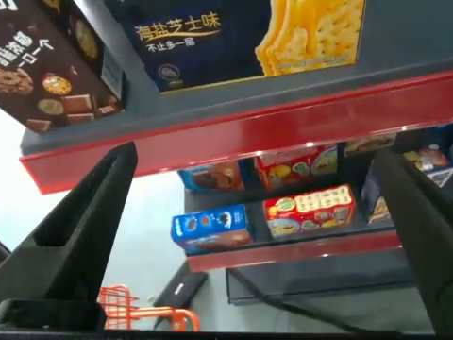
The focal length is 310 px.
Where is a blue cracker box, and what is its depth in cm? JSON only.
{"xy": [212, 229], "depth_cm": 52.9}
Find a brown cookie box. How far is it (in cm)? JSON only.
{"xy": [21, 47], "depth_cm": 18.9}
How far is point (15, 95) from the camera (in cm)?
22.3
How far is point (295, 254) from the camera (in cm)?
59.9
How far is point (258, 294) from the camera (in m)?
0.900
